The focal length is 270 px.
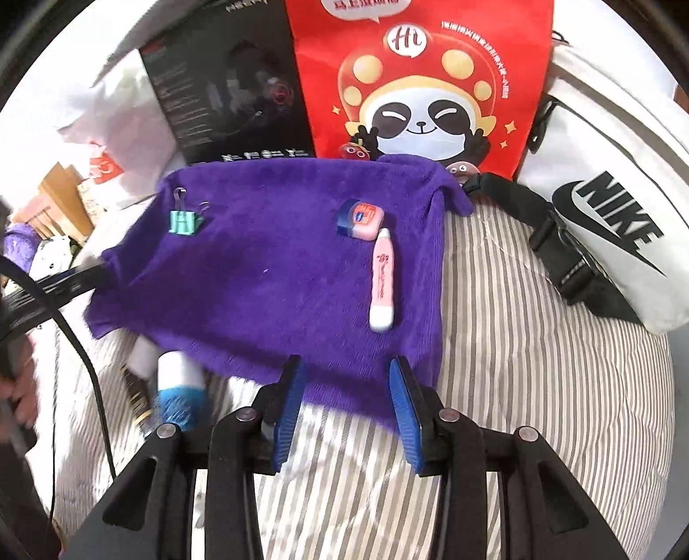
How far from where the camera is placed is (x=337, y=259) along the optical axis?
22.4cm

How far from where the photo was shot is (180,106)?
25.0cm

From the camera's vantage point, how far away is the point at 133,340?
0.21 metres

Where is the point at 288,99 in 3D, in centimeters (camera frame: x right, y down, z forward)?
(-6.0, -19.6, 24.3)

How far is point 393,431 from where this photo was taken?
15.0 centimetres

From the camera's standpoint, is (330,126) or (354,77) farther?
(330,126)

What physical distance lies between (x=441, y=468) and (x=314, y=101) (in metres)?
0.30

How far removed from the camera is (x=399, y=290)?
20.1 cm

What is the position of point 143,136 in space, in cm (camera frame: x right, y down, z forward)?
(-28.0, -20.6, 26.2)

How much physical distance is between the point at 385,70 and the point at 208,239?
24.0 cm

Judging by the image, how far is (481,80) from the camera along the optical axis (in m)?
0.17

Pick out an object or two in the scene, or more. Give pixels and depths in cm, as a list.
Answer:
- blue lid [345,218]: 22.4 cm
- black strap [575,268]: 16.5 cm
- green binder clip [184,221]: 26.2 cm
- striped bed [541,392]: 14.8 cm
- pink lip balm stick [383,279]: 19.5 cm
- blue label [179,392]: 14.7 cm

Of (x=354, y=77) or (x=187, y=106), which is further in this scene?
(x=187, y=106)

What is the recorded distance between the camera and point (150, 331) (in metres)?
0.17

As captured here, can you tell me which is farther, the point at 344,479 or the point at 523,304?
the point at 523,304

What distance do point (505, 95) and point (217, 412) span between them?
0.36m

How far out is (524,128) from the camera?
19.1 cm

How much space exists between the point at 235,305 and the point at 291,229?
0.09 metres
